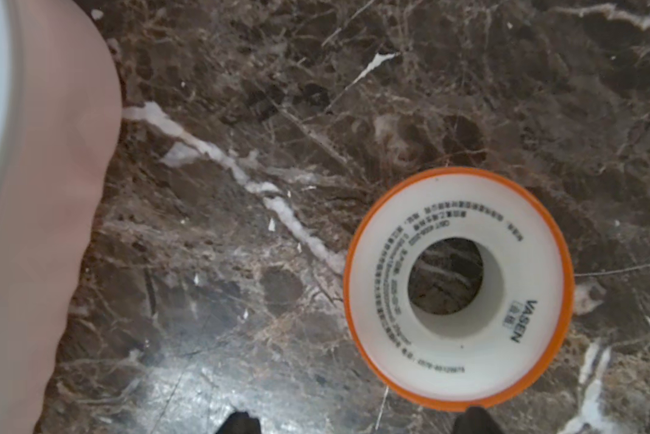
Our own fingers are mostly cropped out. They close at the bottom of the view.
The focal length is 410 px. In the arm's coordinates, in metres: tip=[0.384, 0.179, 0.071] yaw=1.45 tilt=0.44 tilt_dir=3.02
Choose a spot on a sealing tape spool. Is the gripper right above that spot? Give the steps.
Sealing tape spool: at (465, 358)
Going straight down, the gripper lands at: (358, 367)
Gap right in the image ≈ 0.034 m
Gap up in the image ≈ 0.003 m
Image right, in the arm's axes = (cos(yaw), sin(yaw)) = (cos(1.45), sin(1.45)) = (0.121, 0.993)
Image up, in the arm's axes = (-sin(yaw), cos(yaw)) = (-0.993, 0.121)
Move = gap right × image right + gap up × image up = 0.034 × (0.121, 0.993) + 0.003 × (-0.993, 0.121) = (0.001, 0.034) m
Target = tip + move = (0.384, 0.179) + (0.001, 0.034) = (0.385, 0.213) m
Length of the move = √(0.001² + 0.034²) = 0.034 m
Lined up (within 0.02 m)? 0.034 ≥ 0.02, so no
